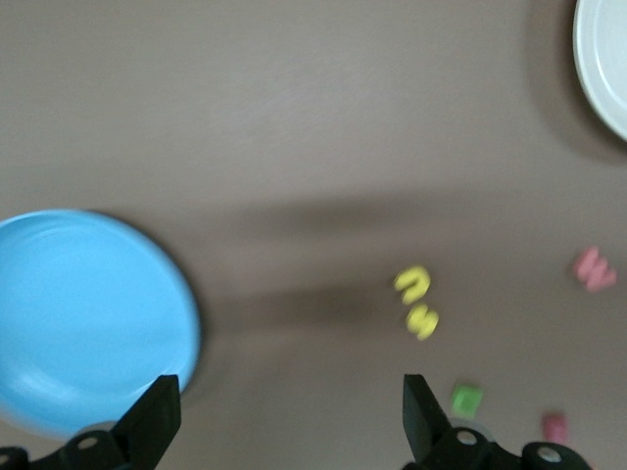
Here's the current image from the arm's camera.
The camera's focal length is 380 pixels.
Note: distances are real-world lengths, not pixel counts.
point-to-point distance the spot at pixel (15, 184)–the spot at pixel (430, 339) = 37.1 centimetres
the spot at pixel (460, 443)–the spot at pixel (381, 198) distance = 22.6 centimetres
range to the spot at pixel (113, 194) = 30.6 centimetres
